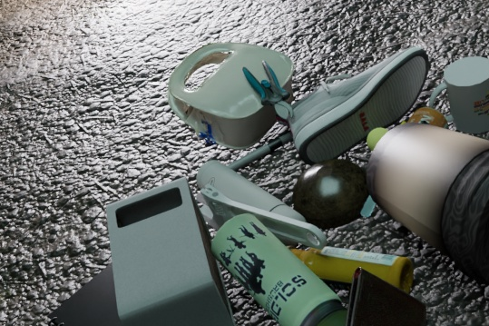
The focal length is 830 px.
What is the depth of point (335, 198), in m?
1.174
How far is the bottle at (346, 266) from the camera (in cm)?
107.5
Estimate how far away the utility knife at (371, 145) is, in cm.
122.1
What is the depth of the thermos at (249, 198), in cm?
122.3
